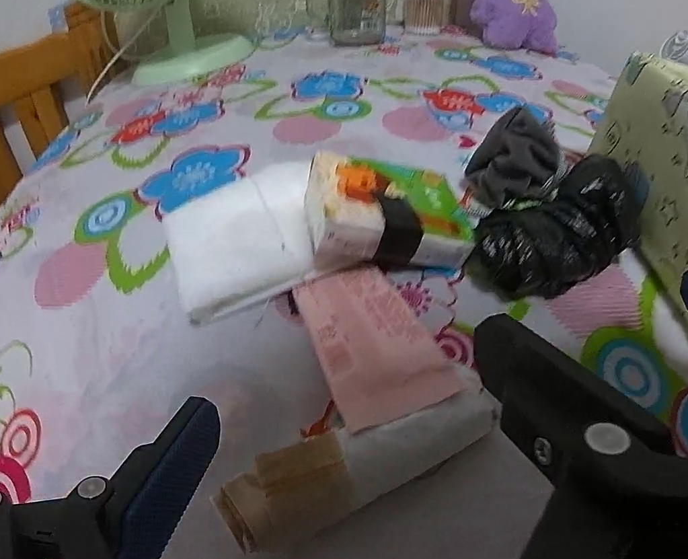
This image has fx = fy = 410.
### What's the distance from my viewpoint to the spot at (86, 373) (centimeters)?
16.3 cm.

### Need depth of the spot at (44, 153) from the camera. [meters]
0.348 m.

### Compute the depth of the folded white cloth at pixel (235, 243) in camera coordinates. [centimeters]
18.4 cm.

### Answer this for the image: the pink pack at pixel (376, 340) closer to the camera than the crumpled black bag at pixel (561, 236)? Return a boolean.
True

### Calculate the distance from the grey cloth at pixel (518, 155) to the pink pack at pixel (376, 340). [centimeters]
12.6 cm.

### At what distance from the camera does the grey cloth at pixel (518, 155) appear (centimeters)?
19.3 cm.

